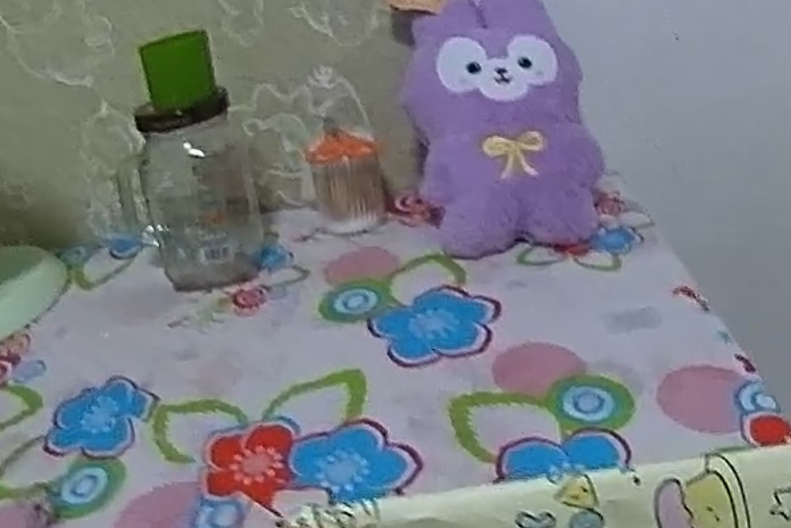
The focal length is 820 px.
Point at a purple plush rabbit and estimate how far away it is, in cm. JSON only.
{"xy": [489, 77], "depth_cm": 58.4}
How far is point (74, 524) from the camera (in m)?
0.386
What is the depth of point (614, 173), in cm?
72.8
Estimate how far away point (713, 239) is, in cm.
79.6
